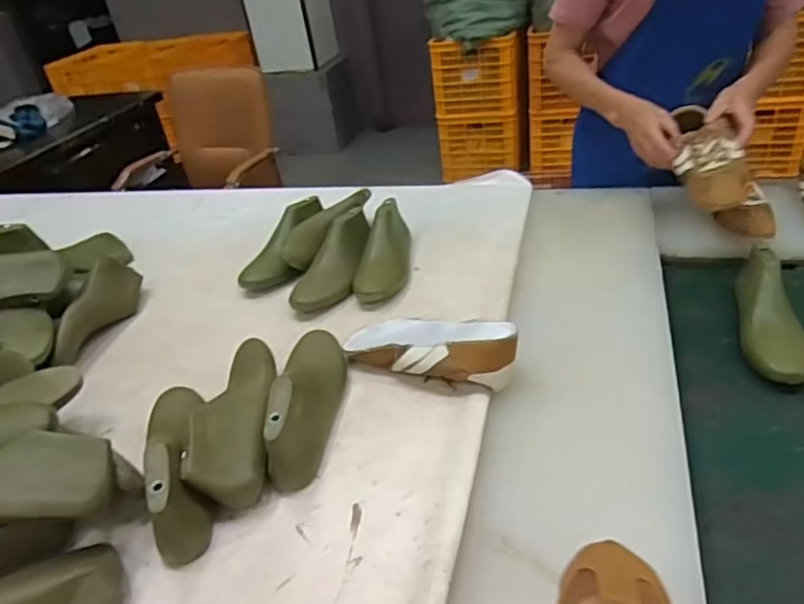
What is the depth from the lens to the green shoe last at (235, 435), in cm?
80.8
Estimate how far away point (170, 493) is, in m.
0.719
